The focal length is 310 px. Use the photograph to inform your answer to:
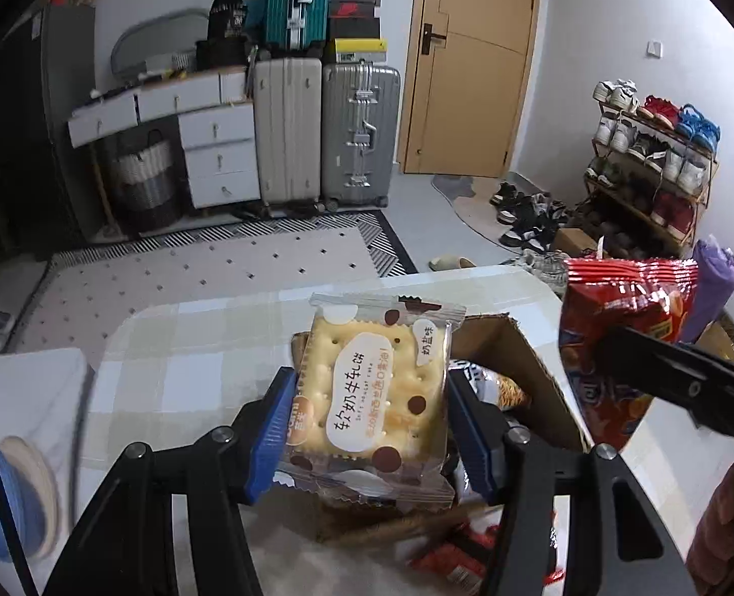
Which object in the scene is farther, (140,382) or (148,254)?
(148,254)

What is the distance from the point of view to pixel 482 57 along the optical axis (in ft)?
5.803

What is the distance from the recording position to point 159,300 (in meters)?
1.212

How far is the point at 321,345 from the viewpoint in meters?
0.119

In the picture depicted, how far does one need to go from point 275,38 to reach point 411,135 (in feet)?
4.449

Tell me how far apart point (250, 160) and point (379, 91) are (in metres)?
0.714

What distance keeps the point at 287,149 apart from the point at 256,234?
1.687 feet

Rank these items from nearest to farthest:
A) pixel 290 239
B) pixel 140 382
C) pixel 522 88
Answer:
pixel 140 382, pixel 290 239, pixel 522 88

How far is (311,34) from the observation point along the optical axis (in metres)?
1.053

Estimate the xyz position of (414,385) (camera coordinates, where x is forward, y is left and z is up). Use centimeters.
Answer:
(11.0, -1.7, -3.2)

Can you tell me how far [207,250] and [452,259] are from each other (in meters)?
1.305

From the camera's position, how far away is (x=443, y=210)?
2.031 m

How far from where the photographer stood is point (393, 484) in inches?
3.67

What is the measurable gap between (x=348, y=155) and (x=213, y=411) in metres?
1.431

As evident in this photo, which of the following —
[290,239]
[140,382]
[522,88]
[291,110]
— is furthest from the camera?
[522,88]

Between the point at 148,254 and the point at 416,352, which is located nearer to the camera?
the point at 416,352

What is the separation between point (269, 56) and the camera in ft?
3.557

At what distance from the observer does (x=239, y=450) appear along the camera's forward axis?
72mm

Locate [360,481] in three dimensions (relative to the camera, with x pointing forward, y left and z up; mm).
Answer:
(94, 2, -63)

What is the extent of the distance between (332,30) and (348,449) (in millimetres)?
1710

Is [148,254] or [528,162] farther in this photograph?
[528,162]

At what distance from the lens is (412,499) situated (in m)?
0.093

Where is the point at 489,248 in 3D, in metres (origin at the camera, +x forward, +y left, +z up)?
(1.729, -0.721, 0.294)
